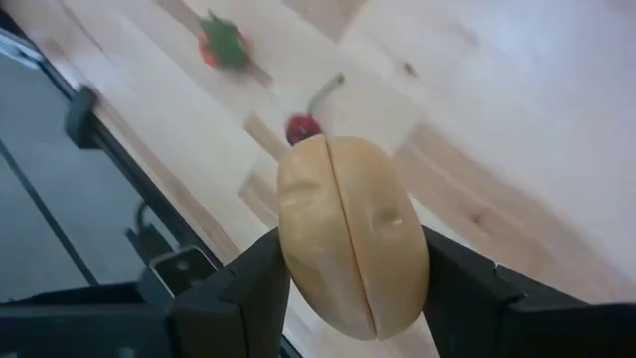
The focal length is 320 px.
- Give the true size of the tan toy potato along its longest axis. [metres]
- 0.056 m
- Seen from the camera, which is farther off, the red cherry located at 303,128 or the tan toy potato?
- the red cherry
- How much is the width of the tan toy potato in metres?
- 0.035 m
